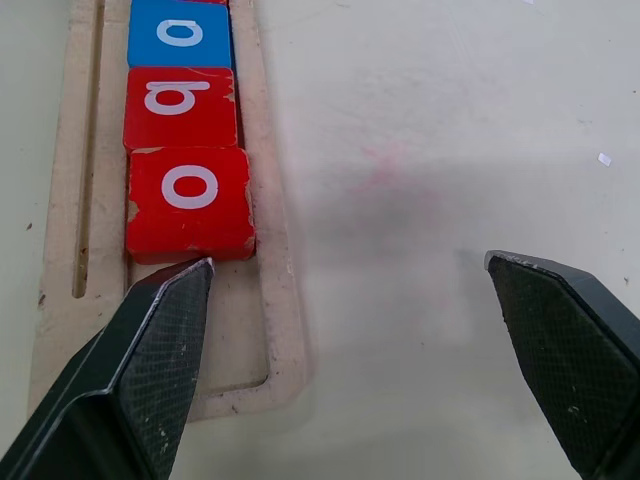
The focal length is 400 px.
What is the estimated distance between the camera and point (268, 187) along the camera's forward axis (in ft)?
0.37

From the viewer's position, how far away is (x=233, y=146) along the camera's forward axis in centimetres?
11.0

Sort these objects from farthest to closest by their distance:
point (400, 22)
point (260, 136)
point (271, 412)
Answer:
point (400, 22) → point (260, 136) → point (271, 412)

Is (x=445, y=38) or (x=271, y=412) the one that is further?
(x=445, y=38)

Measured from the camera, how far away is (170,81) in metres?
0.12

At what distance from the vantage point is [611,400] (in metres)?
0.06

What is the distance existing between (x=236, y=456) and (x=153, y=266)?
0.05m

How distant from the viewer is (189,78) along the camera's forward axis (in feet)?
0.39

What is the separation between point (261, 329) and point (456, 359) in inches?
2.07

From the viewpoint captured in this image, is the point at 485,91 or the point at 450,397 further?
the point at 485,91

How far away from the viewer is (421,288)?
0.11 metres

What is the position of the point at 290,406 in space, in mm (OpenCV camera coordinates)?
(-6, 40, 93)

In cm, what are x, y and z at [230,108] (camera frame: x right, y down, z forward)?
(-2.5, -3.9, 11.6)

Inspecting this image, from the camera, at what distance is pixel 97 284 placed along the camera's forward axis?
0.10 m

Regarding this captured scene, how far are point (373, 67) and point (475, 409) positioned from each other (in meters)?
0.12

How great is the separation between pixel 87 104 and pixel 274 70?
6.0 centimetres

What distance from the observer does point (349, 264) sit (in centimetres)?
11.1

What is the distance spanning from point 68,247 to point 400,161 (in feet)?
0.33

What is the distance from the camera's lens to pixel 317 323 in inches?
4.06

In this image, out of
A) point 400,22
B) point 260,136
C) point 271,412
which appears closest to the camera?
point 271,412

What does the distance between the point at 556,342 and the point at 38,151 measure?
0.14 meters

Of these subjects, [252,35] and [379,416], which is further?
[252,35]

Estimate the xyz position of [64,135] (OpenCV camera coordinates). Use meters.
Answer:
(-0.071, -0.030, 0.111)
